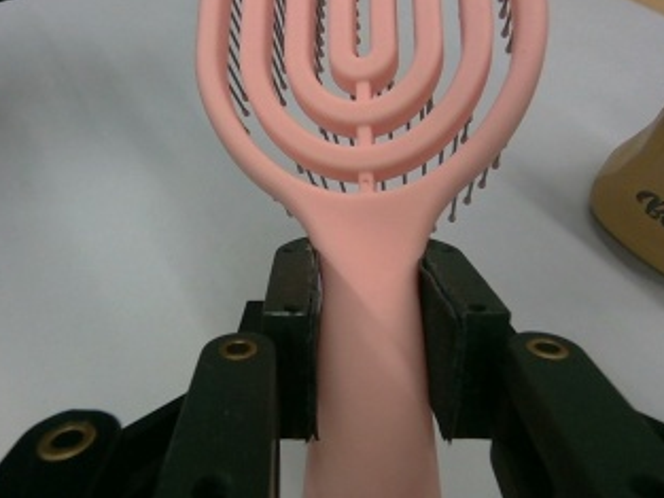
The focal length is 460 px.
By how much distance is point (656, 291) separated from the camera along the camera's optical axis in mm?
205

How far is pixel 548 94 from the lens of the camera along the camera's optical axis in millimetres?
280

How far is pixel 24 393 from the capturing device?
18.7cm

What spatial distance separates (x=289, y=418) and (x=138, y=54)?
1.046 ft

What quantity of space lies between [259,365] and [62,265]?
198mm

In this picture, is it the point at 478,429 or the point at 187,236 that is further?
the point at 187,236

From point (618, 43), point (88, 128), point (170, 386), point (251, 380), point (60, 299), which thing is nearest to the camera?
point (251, 380)

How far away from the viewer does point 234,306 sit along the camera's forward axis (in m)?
0.207

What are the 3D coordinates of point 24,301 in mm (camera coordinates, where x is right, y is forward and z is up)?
(-143, 210, -25)

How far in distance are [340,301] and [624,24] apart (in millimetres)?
353

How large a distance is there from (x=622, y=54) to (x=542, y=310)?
8.15 inches

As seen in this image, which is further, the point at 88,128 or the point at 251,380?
the point at 88,128

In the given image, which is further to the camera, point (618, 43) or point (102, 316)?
point (618, 43)

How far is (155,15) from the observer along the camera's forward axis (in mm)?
342

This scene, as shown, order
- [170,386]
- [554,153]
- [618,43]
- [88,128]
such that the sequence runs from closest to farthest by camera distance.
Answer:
[170,386] → [554,153] → [88,128] → [618,43]

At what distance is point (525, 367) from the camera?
6.4cm

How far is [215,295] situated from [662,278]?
0.202m

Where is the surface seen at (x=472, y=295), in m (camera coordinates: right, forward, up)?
(0.022, 0.075, -0.008)

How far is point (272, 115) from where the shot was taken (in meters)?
0.081

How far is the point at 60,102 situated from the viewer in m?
0.289

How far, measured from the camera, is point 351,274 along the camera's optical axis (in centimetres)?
7.7

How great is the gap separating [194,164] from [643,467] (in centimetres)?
24.6

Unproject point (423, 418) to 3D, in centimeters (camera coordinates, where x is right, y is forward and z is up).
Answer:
(1.6, 8.1, -3.0)
